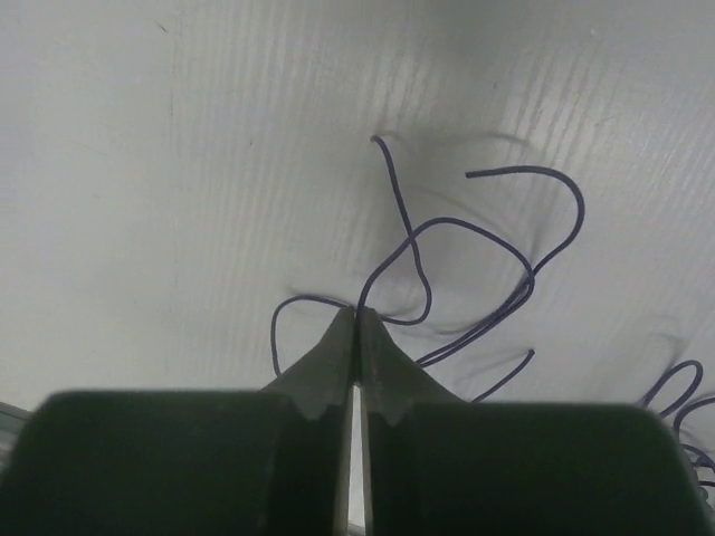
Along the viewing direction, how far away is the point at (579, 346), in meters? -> 0.175 m.
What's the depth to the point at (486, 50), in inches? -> 5.5 in.
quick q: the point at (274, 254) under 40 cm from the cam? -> Yes.
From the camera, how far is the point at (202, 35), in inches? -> 6.1 in.
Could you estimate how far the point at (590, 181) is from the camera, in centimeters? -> 14.9 cm.
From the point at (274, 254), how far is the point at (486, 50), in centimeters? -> 11.0 cm.
